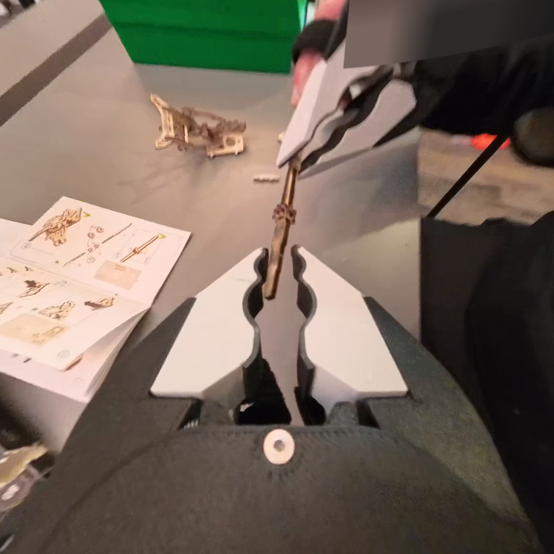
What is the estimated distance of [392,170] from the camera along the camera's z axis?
1.062ft

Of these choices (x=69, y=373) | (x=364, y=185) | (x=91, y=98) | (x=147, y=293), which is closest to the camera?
(x=69, y=373)

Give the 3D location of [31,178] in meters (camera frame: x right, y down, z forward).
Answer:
(-0.300, -0.121, 0.310)

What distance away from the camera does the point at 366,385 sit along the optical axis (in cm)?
6.4

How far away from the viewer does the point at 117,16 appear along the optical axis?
0.359 m

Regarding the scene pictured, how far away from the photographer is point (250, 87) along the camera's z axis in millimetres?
395

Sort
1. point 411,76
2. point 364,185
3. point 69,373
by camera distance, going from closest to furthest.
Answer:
1. point 411,76
2. point 69,373
3. point 364,185

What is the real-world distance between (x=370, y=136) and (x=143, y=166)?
28.2cm

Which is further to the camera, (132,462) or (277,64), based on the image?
(277,64)

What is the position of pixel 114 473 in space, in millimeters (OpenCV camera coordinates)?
(-30, 36, 47)

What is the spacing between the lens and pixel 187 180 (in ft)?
1.027

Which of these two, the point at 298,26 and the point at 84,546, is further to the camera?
the point at 298,26

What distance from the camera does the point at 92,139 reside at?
34.1 cm

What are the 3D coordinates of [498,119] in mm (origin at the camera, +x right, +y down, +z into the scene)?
(249, -177, 271)

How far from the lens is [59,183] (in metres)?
0.308

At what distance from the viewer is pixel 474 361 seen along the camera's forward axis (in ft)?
0.745

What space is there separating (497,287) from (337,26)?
27.8 centimetres

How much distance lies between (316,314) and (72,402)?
0.776 feet

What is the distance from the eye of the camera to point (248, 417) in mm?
205

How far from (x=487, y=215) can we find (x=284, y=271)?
1372 millimetres

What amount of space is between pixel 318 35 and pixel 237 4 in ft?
0.909

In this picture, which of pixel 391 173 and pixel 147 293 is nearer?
pixel 147 293

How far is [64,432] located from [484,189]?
168.8 centimetres
